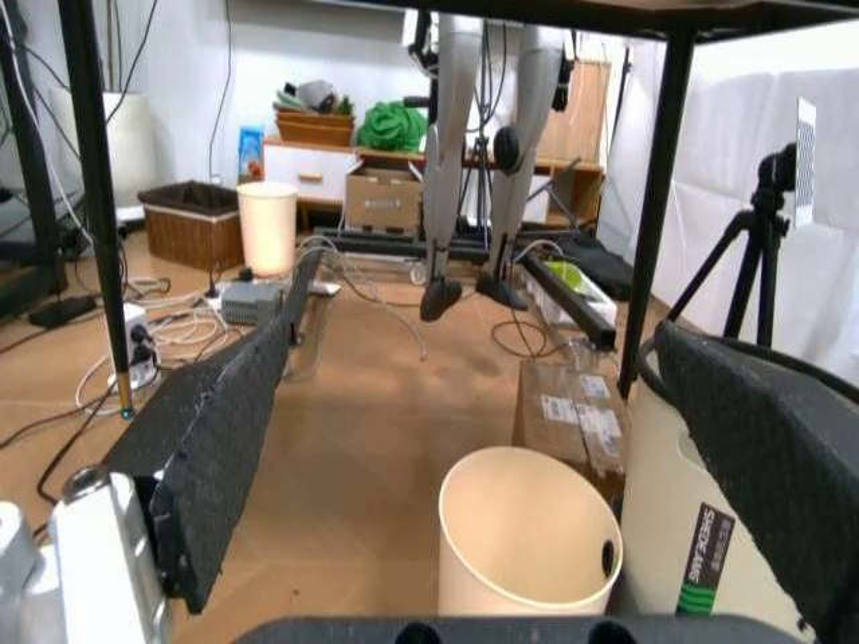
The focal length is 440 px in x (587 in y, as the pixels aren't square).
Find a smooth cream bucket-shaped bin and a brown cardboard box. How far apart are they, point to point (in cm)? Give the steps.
Smooth cream bucket-shaped bin: at (266, 201), depth ≈ 176.2 cm
Brown cardboard box: at (571, 412), depth ≈ 83.9 cm
Difference across the image ≈ 104.9 cm
Depth difference = 176.2 - 83.9 = 92.3 cm
Straight-line distance = √(difference across the image² + depth difference²) = √(104.9² + 92.3²) = 139.7 cm
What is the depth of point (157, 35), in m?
2.31
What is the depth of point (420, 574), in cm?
79.8
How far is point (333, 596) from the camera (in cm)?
74.7
